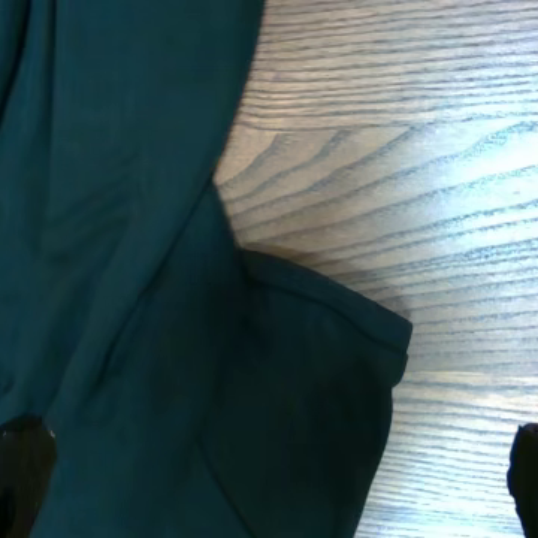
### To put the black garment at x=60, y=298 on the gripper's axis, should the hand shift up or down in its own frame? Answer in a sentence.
It's down in the gripper's frame.

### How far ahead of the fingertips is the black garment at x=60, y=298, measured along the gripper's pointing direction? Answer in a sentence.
I'd say 14.7 cm.

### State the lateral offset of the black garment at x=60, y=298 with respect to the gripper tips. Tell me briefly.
Just about 11.4 cm left.

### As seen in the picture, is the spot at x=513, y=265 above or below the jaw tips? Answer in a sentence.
In the picture, the spot at x=513, y=265 is above the jaw tips.

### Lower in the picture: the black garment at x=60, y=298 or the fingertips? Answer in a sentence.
In the picture, the fingertips appear lower than the black garment at x=60, y=298.

